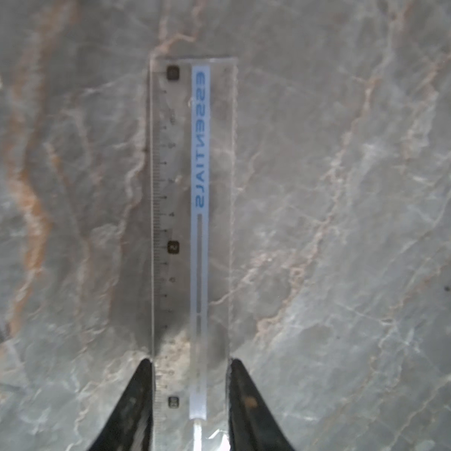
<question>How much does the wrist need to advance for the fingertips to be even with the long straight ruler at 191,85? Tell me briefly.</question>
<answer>Around 3.1cm forward.</answer>
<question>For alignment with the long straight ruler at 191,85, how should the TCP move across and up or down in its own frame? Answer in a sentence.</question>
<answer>Move 0.2cm left and 8.9cm up.</answer>
